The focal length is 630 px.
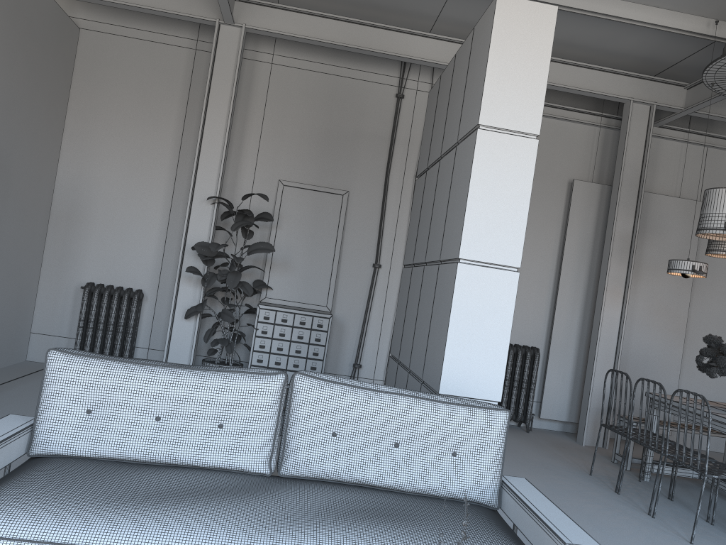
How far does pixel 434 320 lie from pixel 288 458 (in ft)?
5.73

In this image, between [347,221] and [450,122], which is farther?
[347,221]

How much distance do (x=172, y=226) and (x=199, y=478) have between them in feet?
16.7

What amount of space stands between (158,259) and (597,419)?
5.24 meters

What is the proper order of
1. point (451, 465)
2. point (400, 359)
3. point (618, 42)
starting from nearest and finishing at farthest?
point (451, 465) < point (400, 359) < point (618, 42)

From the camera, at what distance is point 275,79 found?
728 cm

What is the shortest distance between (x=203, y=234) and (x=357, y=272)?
6.01 ft

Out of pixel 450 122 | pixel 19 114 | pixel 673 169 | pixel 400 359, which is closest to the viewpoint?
pixel 450 122

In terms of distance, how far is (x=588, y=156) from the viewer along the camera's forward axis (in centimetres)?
766

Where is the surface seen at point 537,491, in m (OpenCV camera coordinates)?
(0.77, 0.96, 2.76)

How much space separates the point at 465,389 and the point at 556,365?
4018mm

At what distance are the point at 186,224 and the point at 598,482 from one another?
460cm

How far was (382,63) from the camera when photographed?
24.3ft

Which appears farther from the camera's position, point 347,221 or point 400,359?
point 347,221

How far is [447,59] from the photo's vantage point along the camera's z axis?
6836 millimetres

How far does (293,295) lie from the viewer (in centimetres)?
715

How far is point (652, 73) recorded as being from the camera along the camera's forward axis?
7.33 meters

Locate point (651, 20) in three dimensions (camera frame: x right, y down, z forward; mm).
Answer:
(2670, -2329, 5810)

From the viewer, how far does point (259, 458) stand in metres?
2.66

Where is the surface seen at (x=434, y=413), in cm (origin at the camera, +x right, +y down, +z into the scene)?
(32, 63, 280)

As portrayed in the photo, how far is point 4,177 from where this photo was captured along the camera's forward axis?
586cm

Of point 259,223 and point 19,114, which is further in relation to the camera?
point 259,223

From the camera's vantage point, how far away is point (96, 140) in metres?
7.08
